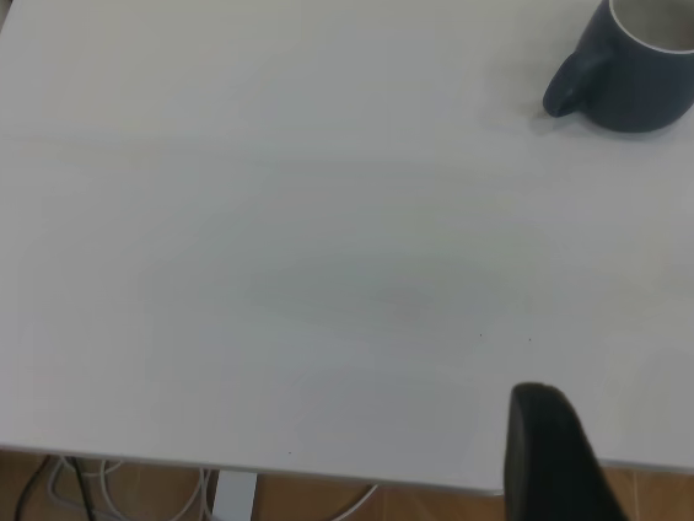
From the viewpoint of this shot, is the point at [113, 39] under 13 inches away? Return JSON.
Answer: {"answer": false}
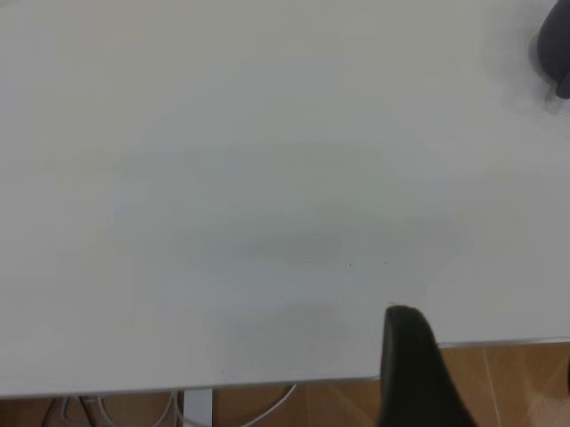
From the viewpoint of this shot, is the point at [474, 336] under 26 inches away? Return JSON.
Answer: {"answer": true}
